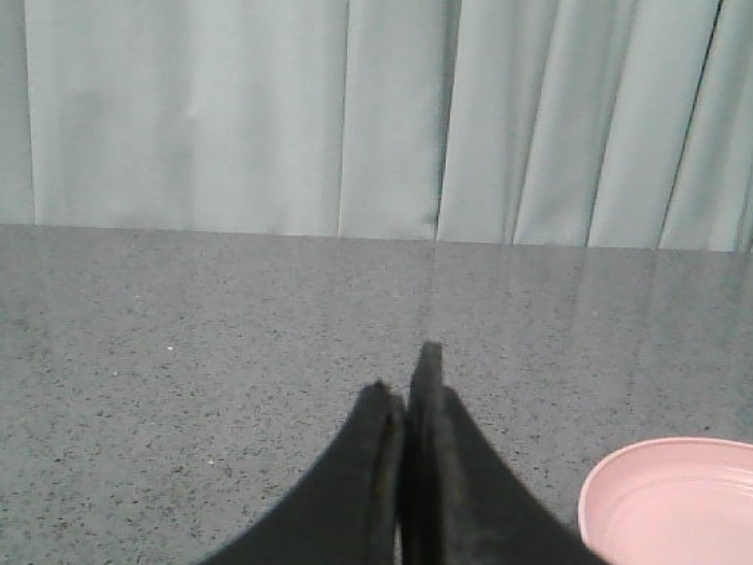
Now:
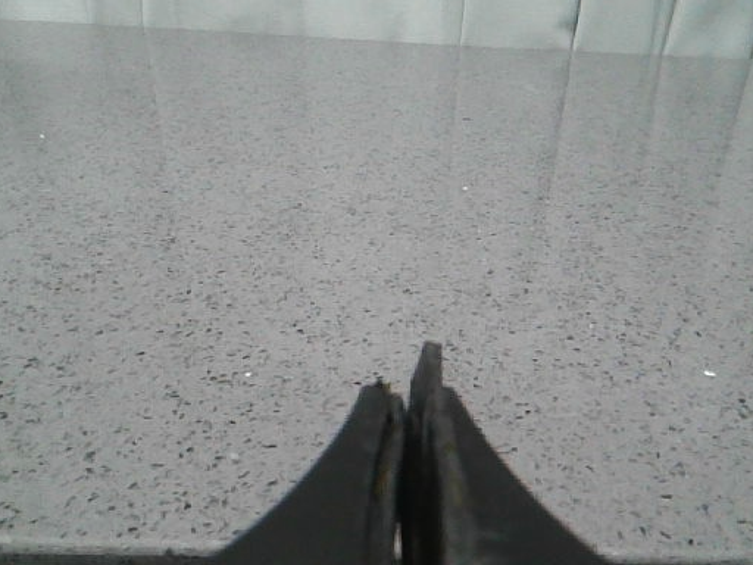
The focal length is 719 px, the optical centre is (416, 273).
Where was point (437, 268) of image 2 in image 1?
hidden
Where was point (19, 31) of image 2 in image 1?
out of view
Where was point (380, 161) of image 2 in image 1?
[256, 400]
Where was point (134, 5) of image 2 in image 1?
[26, 204]
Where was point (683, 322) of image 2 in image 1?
out of view
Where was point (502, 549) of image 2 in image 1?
on the gripper
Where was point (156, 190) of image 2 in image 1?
[48, 456]
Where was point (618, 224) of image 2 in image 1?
hidden
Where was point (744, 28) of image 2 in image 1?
[578, 223]
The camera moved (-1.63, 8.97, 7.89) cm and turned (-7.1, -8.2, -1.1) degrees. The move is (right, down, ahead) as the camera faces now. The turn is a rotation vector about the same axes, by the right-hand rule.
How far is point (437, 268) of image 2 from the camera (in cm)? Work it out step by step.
Same point in image 1: hidden, so can't triangulate
Estimated depth ≈ 31.2 cm
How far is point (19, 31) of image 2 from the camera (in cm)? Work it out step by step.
Same point in image 1: out of view, so can't triangulate
Estimated depth ≈ 68.1 cm
